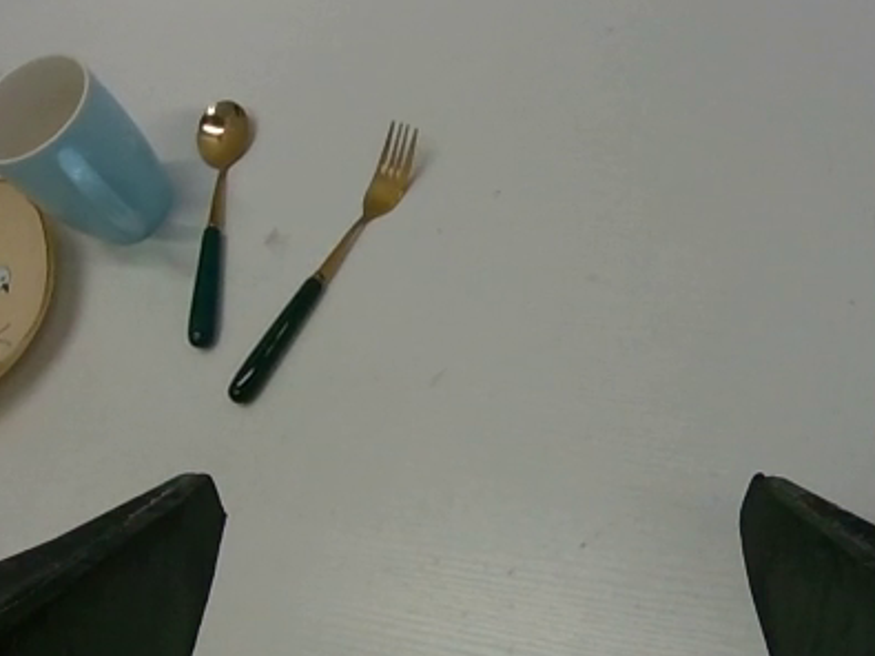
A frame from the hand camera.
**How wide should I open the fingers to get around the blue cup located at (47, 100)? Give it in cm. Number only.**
7.5

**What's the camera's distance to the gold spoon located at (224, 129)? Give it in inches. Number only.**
22.3

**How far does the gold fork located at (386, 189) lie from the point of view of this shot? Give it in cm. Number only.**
52.0

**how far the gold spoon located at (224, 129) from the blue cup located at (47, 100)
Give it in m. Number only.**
0.105

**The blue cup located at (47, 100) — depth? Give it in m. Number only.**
0.521

